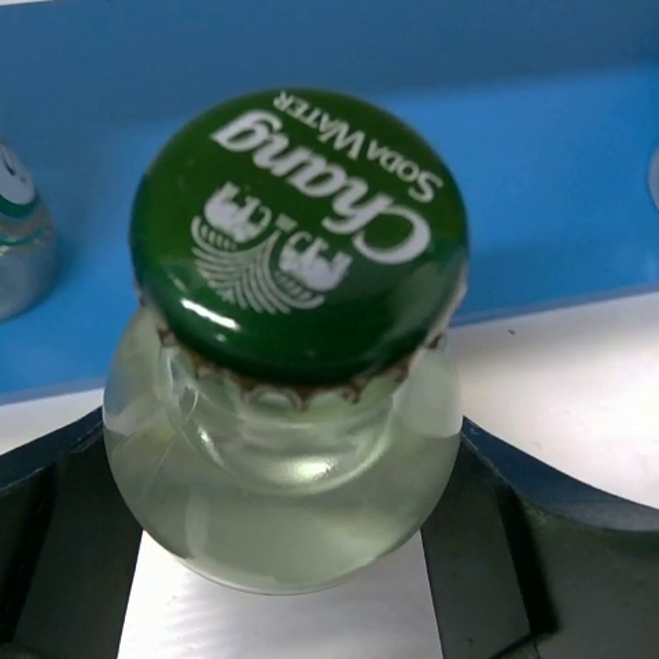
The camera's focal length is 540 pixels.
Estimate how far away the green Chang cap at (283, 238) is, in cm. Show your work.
Real span ≈ 4.2 cm
Edges: (131, 238), (467, 238)
Apparent span = 467 - 131 = 336 px
Depth = focal length × real span / apparent span = 540 × 4.2 / 336 = 6.8 cm
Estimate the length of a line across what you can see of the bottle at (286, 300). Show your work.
Real span ≈ 8.1 cm
Edges: (277, 594), (294, 91)
Apparent span = √((294 - 277)² + (594 - 91)²) = 503 px
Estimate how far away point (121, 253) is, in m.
0.214
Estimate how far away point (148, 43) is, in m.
0.253
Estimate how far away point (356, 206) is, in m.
0.066
